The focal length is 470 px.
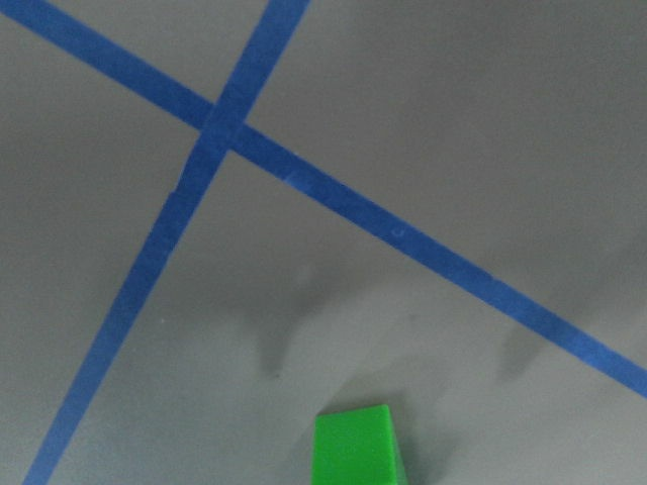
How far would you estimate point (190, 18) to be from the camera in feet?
0.446

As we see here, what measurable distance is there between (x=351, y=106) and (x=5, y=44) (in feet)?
0.349

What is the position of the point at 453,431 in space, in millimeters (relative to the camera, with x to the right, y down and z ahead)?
(55, 82, 200)

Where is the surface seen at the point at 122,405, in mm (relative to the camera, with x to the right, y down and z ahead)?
(-86, 70, 199)

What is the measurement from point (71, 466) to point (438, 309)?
0.182m

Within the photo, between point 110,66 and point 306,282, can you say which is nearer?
point 110,66

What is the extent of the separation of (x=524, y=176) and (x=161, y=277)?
0.132 metres

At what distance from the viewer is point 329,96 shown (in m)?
0.144

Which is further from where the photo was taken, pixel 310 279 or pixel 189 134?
pixel 310 279

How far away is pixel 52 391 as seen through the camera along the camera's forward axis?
0.196 metres

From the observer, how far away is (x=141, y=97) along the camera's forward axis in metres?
0.146

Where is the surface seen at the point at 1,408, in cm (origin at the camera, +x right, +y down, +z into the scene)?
(-14.0, 7.3, 20.1)

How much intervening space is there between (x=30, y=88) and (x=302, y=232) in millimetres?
98

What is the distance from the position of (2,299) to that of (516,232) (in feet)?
0.623

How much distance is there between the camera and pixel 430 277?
0.170 m

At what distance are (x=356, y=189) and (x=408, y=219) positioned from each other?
21 millimetres

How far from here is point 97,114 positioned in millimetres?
149

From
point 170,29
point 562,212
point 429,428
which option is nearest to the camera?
point 170,29

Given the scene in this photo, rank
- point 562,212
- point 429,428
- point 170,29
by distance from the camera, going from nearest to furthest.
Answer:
point 170,29 < point 562,212 < point 429,428

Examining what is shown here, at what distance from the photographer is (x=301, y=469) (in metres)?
0.211

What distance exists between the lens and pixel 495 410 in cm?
19.5

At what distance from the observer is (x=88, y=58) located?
5.59 inches

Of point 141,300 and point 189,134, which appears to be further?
point 141,300
